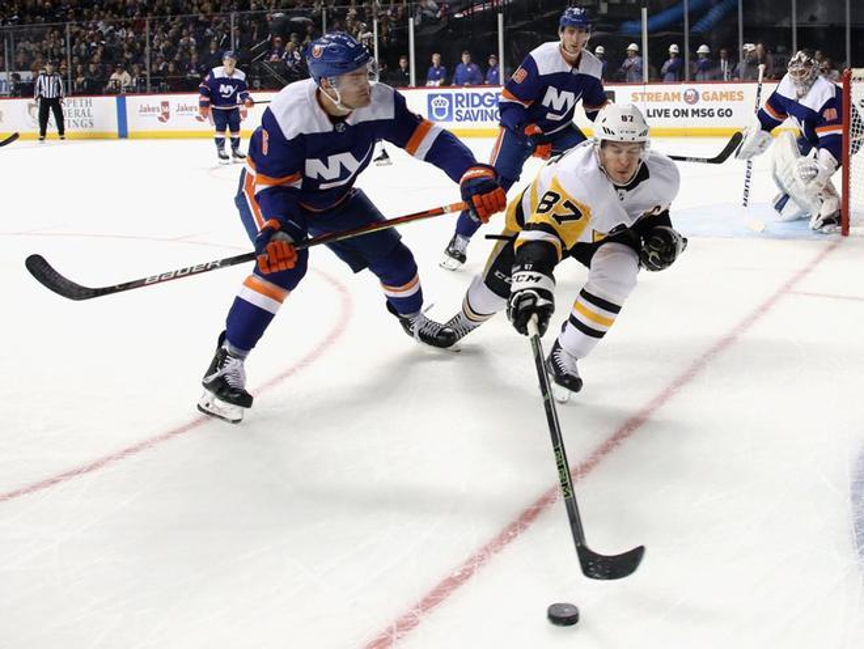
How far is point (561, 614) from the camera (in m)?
1.86
